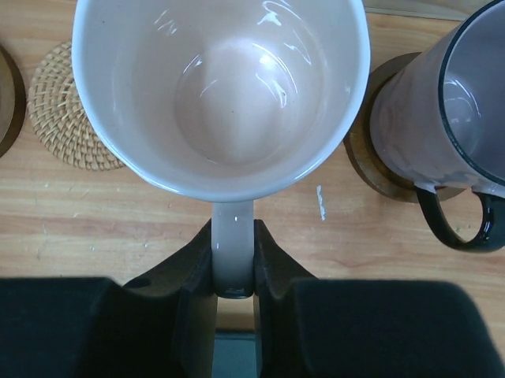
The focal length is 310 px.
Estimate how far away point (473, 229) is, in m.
0.232
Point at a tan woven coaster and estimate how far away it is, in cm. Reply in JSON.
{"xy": [60, 122], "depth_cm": 21.5}
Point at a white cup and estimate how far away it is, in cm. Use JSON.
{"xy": [223, 98], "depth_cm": 13.1}
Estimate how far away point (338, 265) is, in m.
0.230
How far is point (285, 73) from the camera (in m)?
0.127
